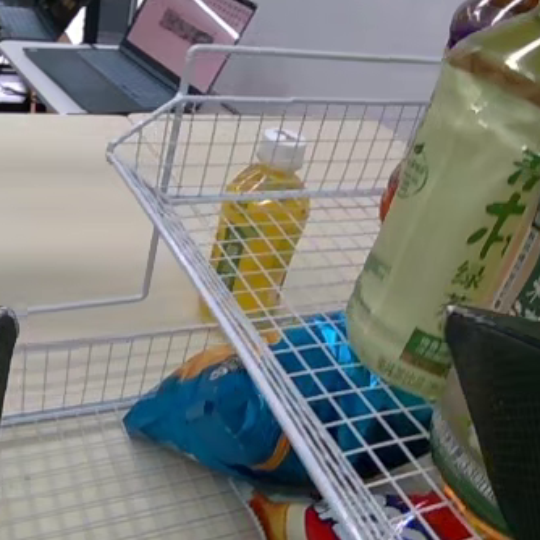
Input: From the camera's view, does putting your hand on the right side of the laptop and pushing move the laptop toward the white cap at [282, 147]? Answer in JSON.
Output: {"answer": "no"}
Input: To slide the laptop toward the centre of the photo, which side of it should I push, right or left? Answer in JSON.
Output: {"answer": "left"}
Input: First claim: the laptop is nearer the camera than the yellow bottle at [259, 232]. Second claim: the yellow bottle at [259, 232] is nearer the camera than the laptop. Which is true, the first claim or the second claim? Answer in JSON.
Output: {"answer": "the second claim"}
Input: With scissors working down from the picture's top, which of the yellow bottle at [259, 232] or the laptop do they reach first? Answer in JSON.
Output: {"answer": "the laptop"}
